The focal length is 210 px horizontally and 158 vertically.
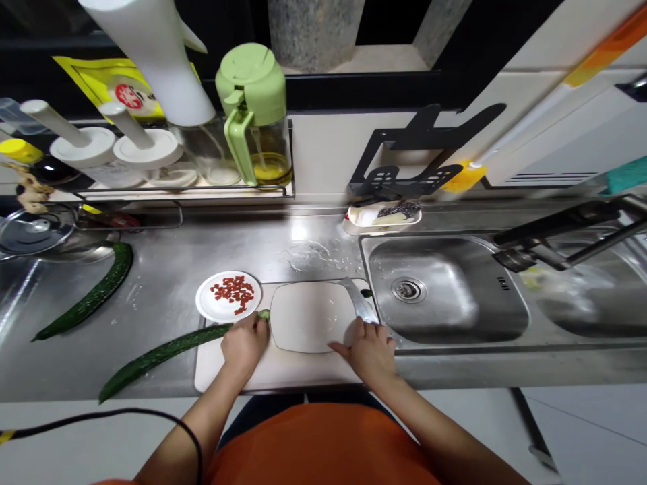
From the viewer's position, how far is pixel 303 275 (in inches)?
20.98

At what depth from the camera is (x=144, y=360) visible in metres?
0.38

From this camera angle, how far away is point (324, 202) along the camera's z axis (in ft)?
1.89

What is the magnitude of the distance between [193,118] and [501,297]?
863 millimetres

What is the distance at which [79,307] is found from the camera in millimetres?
401

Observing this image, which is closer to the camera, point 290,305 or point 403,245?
point 290,305

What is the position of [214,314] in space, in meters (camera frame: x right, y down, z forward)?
(-0.244, 0.214, 0.451)

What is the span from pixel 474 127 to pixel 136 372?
0.81 m

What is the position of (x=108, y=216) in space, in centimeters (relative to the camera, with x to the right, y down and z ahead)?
(-51.8, -8.3, 44.2)

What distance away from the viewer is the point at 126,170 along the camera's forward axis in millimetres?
254

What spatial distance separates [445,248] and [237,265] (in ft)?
2.08

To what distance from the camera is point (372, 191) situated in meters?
0.44

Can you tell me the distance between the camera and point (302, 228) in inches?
23.50

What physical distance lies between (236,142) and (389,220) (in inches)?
17.57

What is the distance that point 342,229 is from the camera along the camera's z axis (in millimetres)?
614

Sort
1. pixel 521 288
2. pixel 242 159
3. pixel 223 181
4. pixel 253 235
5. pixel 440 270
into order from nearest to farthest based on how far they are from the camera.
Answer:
pixel 242 159 → pixel 223 181 → pixel 253 235 → pixel 521 288 → pixel 440 270

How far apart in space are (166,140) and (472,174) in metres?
0.53

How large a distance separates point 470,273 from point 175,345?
2.732 feet

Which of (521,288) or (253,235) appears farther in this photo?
(521,288)

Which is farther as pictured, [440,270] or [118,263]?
[440,270]

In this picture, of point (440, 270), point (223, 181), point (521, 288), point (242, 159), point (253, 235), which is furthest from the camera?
point (440, 270)

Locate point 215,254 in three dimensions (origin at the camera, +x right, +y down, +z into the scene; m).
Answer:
(-0.289, 0.041, 0.535)

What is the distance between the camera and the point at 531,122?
14.06 inches
